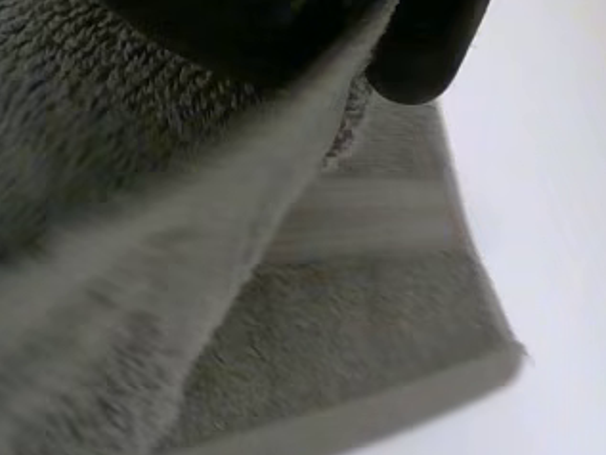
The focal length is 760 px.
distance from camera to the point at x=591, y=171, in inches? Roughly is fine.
Approx. 18 inches.
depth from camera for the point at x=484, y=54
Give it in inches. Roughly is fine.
Approx. 16 inches.
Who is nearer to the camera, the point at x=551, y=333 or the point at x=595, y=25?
The point at x=551, y=333.
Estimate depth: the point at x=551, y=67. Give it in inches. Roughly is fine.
Approx. 18 inches.
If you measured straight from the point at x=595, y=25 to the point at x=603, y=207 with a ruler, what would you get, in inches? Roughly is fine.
Approx. 7 inches.
